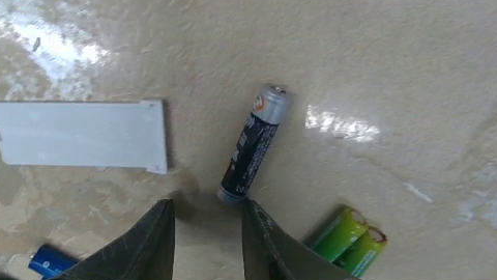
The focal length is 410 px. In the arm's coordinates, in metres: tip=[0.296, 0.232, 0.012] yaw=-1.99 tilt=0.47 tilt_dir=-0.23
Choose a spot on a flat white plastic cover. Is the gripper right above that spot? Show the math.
Flat white plastic cover: pixel (76, 134)
Where the gripper would land: (208, 204)
Gap right in the picture: about -0.046 m
Gap up in the picture: about 0.028 m
Picture right, in the arm's axes = (cos(yaw), sin(yaw)) = (cos(-1.99), sin(-1.99)) = (-0.407, -0.913)
Picture up, in the arm's axes = (-sin(yaw), cos(yaw)) = (0.913, -0.407)
Move = gap right * picture right + gap up * picture up = -0.046 * (-0.407, -0.913) + 0.028 * (0.913, -0.407) = (0.044, 0.031) m
Goal = tip + move = (0.296, 0.232) + (0.044, 0.031) = (0.340, 0.263) m
Length of the move = sqrt(0.044^2 + 0.031^2) = 0.054 m
Lined up (within 0.02 m)? 0.054 >= 0.02, so no
